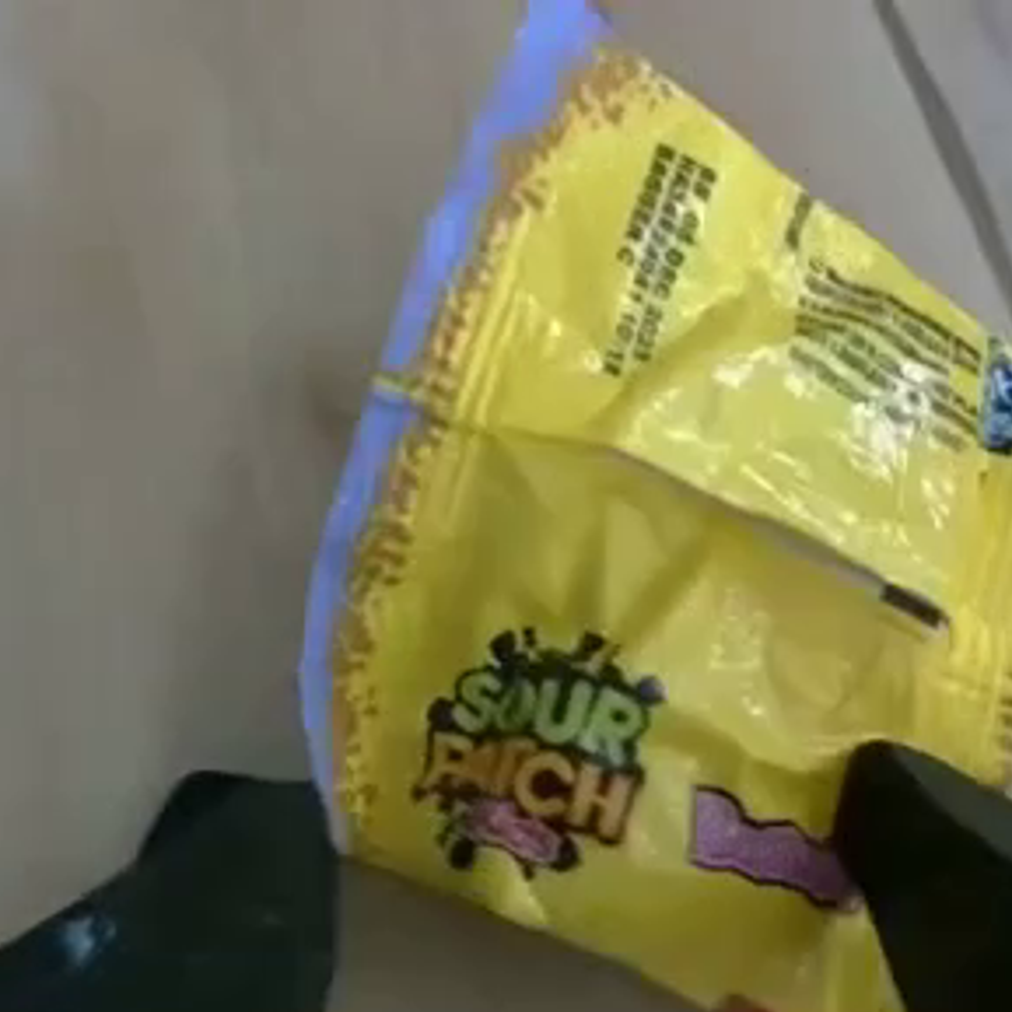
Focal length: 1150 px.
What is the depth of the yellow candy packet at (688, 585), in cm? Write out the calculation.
Actual span: about 6.6 cm
Edge pixels: (566, 937), (822, 203)
Span in the image = sqrt((822 - 566)^2 + (937 - 203)^2) = 777 px
Depth = focal length * actual span / span in the image = 1150 * 6.6 / 777 = 9.8 cm
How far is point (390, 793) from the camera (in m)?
0.093
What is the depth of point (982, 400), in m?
0.101
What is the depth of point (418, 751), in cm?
9.2
